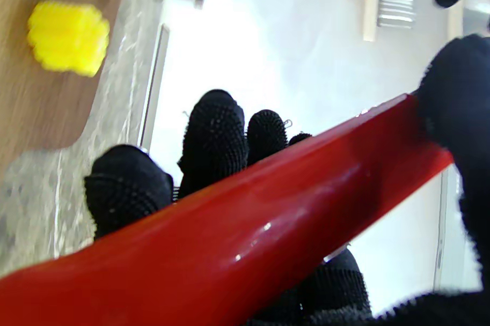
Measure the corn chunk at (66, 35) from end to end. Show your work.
Real span: about 4.7 cm
Edge pixels: (61, 71), (72, 4)
Apparent span = sqrt((72 - 61)^2 + (71 - 4)^2) = 68 px
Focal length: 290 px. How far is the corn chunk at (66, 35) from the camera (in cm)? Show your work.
Distance = focal length * real span / apparent span = 290 * 4.7 / 68 = 20.0 cm
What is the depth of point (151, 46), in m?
0.510
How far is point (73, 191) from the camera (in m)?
0.304
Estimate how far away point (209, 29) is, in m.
0.655
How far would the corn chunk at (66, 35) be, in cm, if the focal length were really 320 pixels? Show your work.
Distance = focal length * real span / apparent span = 320 * 4.7 / 68 = 22.1 cm
